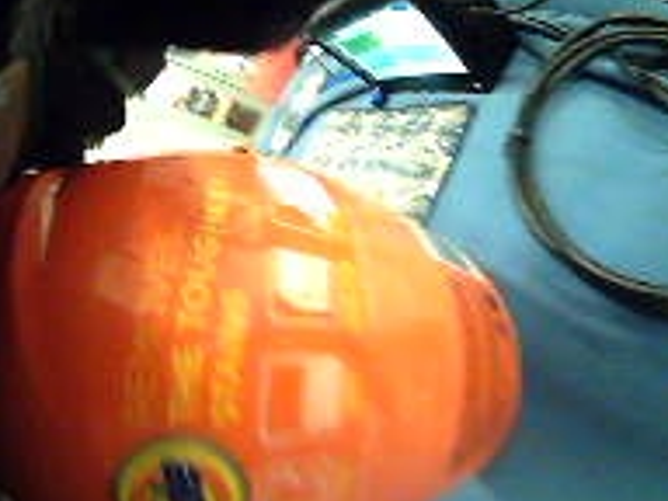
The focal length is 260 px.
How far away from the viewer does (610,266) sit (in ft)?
0.210

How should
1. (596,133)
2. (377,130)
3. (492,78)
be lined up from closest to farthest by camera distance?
1. (596,133)
2. (492,78)
3. (377,130)

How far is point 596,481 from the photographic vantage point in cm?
3.7

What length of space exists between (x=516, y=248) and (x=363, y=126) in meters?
0.179

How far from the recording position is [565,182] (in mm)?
90

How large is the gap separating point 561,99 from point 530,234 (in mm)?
86

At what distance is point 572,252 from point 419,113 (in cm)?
14.9

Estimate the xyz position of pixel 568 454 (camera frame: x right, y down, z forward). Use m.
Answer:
(0.085, 0.074, 0.052)

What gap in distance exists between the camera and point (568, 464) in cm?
5.0

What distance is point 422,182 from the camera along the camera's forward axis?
0.157 m

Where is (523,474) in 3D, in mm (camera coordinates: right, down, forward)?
(74, 90, 62)

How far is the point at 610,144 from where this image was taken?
74mm

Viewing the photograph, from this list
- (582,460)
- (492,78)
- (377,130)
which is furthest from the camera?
(377,130)

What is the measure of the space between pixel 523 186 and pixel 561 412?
102 millimetres

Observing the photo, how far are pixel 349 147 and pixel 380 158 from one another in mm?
51

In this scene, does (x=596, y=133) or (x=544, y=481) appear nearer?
(x=544, y=481)

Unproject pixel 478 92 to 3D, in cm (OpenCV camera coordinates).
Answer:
(8.9, -11.2, 14.8)

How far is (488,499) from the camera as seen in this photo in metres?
0.069

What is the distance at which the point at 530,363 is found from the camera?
0.081m

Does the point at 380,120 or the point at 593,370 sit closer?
the point at 593,370

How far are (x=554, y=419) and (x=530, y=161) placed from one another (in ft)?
0.396

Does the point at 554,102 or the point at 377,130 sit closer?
the point at 554,102

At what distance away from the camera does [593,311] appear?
67 millimetres
